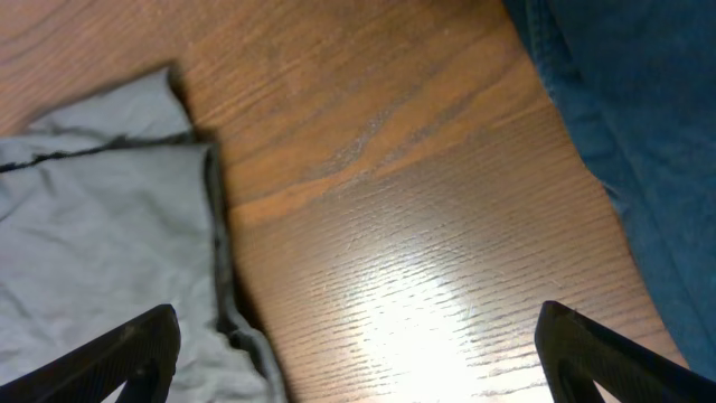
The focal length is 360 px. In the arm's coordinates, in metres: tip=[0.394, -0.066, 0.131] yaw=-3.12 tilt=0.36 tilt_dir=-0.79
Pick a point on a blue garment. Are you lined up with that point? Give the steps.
Blue garment: pixel (622, 54)
Going straight down, the gripper lands at: (412, 219)
Error right in the picture ≈ 0.098 m
Error up in the picture ≈ 0.090 m
Picture right, in the arm's axes = (cos(yaw), sin(yaw)) = (cos(-3.12), sin(-3.12)) = (-1.000, -0.022)
Picture up, in the arm's axes = (-sin(yaw), cos(yaw)) = (0.022, -1.000)
Move = error right × picture right + error up × picture up = 0.098 × (-1.000, -0.022) + 0.090 × (0.022, -1.000) = (-0.096, -0.092) m
Goal = tip + move = (0.394, -0.066) + (-0.096, -0.092) = (0.298, -0.158) m
Distance to move = √((-0.096)² + (-0.092)²) = 0.133 m
Lined up (within 0.02 m)? 0.133 ≥ 0.02, so no
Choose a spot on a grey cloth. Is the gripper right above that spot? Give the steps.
Grey cloth: pixel (115, 236)
Going straight down, the gripper lands at: (412, 219)
Error right in the picture ≈ -0.241 m
Error up in the picture ≈ -0.030 m
Picture right, in the arm's axes = (cos(yaw), sin(yaw)) = (cos(-3.12), sin(-3.12)) = (-1.000, -0.022)
Picture up, in the arm's axes = (-sin(yaw), cos(yaw)) = (0.022, -1.000)
Move = error right × picture right + error up × picture up = -0.241 × (-1.000, -0.022) + (-0.030) × (0.022, -1.000) = (0.240, 0.035) m
Goal = tip + move = (0.394, -0.066) + (0.240, 0.035) = (0.634, -0.031) m
Distance to move = √(0.240² + 0.035²) = 0.243 m
Lined up (within 0.02 m)? 0.243 ≥ 0.02, so no
